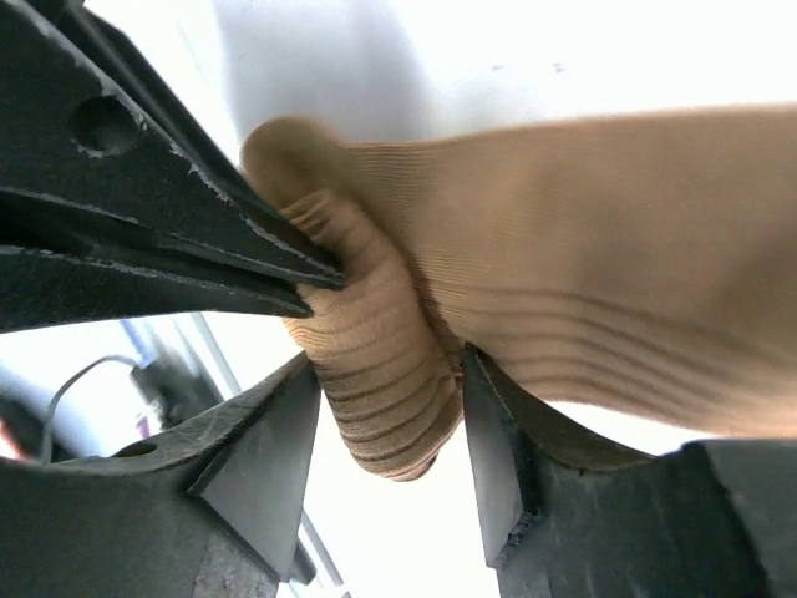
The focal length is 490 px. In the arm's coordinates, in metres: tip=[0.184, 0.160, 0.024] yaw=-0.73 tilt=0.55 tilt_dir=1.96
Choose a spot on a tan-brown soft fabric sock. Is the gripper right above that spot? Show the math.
Tan-brown soft fabric sock: pixel (610, 254)
Going straight down, the gripper lands at: (391, 357)
Error right in the image ≈ 0.051 m
Error up in the image ≈ 0.047 m
Image right, in the arm's axes = (cos(yaw), sin(yaw)) = (cos(-0.73), sin(-0.73)) = (0.745, -0.667)
Image up, in the arm's axes = (-sin(yaw), cos(yaw)) = (0.667, 0.745)
Move = error right * image right + error up * image up = 0.051 * (0.745, -0.667) + 0.047 * (0.667, 0.745) = (0.069, 0.001) m
Target = tip + move = (0.184, 0.160) + (0.069, 0.001) = (0.253, 0.161) m
Length of the move = sqrt(0.069^2 + 0.001^2) = 0.069 m
Lined up (within 0.02 m)? 0.069 >= 0.02, so no
